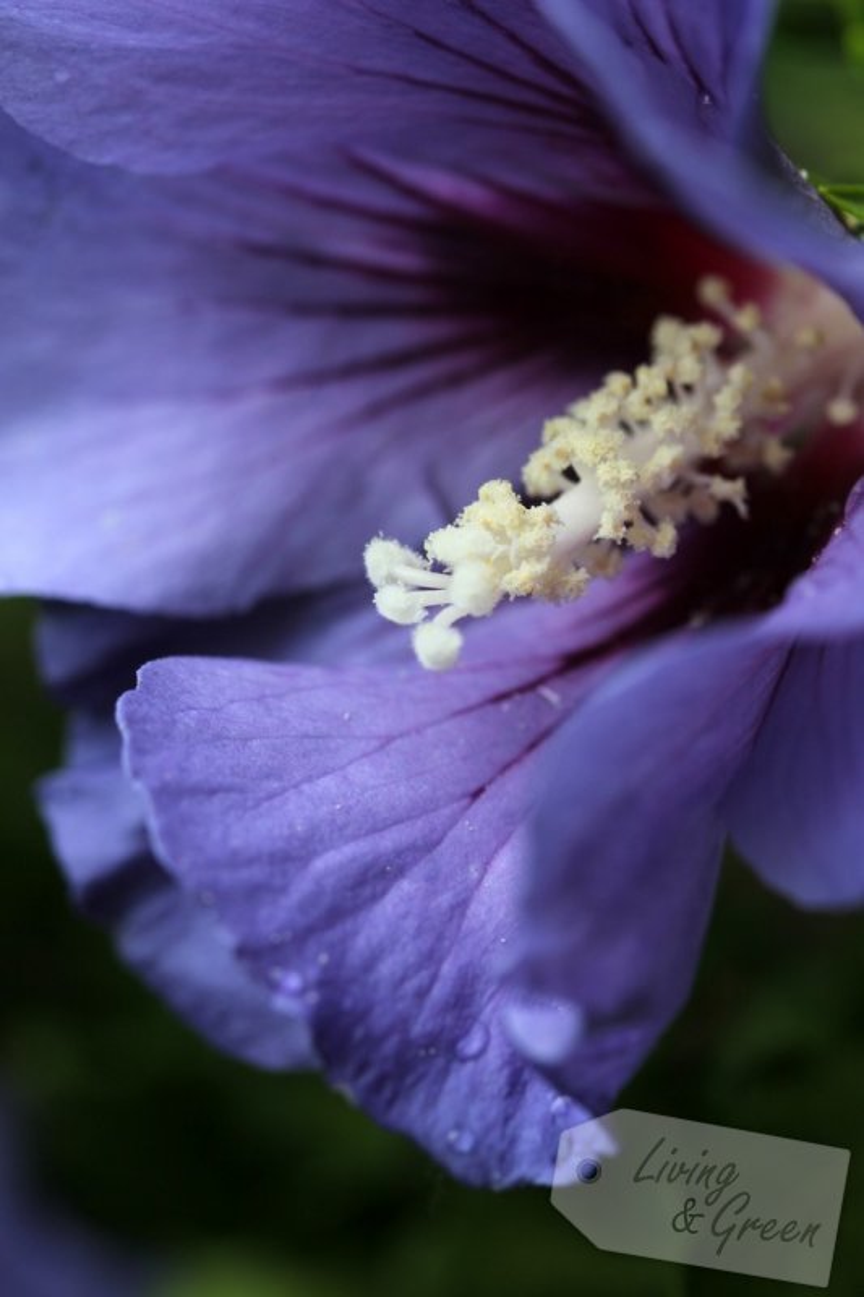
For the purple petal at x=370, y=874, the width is 1.5 inches.
